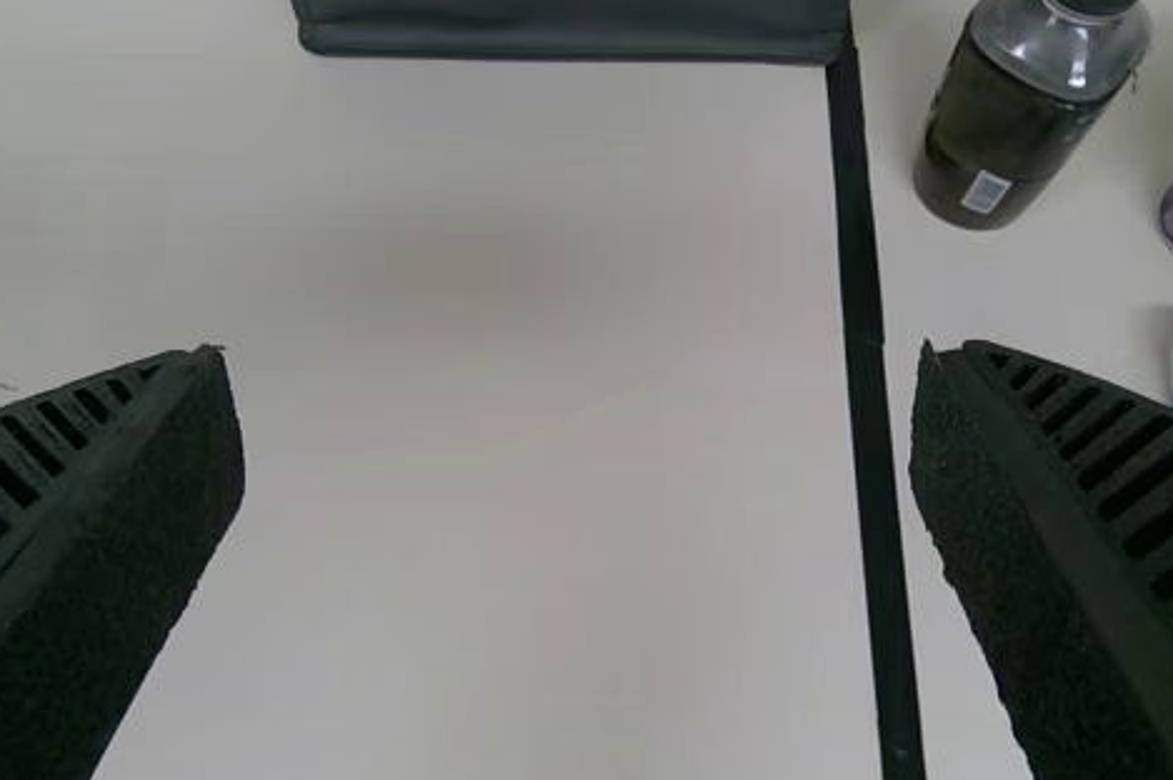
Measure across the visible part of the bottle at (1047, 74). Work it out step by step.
Physical size ≈ 6.7 cm
Endpoints: (971, 16), (1099, 113)
Size in the image = √((1099 − 971)² + (113 − 16)²) = 161 px
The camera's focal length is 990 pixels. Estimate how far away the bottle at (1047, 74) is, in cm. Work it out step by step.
Distance from the camera = focal length × physical size / size in the image = 990 × 6.7 / 161 = 41.2 cm
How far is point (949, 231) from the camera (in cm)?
50.8
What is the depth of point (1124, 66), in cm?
39.9
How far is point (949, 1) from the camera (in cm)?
57.5
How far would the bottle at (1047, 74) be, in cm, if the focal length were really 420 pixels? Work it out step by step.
Distance from the camera = focal length × physical size / size in the image = 420 × 6.7 / 161 = 17.5 cm
